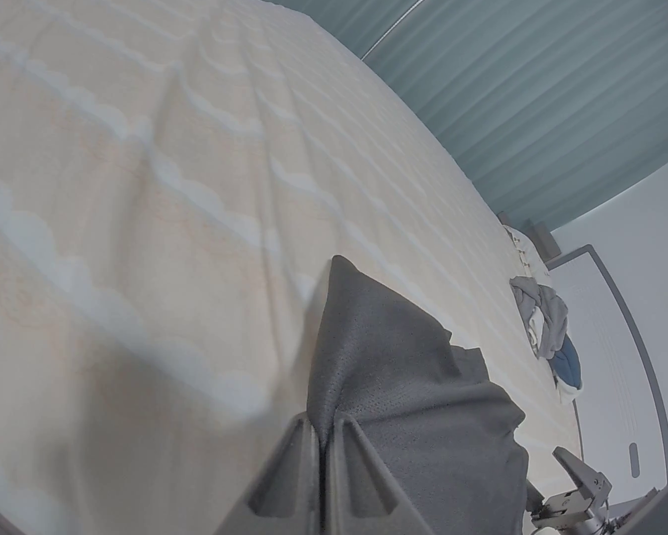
**nearer the camera? point (x=165, y=230) or point (x=462, y=210)
1) point (x=462, y=210)
2) point (x=165, y=230)**
2) point (x=165, y=230)

**Report the depth value at point (x=444, y=82).
1) 185.3 cm
2) 296.9 cm
3) 115.7 cm**
3) 115.7 cm

**Where along the depth axis is point (x=282, y=411), counting from the camera?
1) 9.8 cm
2) 5.3 cm**
1) 9.8 cm

**Depth estimate for point (x=301, y=249), please.
1) 7.2 cm
2) 1.7 cm
3) 3.5 cm
4) 15.1 cm**
4) 15.1 cm

**Point (x=115, y=159) and point (x=498, y=164): which one is nearer to the camera?
1) point (x=115, y=159)
2) point (x=498, y=164)**
1) point (x=115, y=159)

**Could you work out the distance between point (x=115, y=159) and point (x=301, y=249)?
1) 11.0 cm
2) 23.1 cm**
1) 11.0 cm

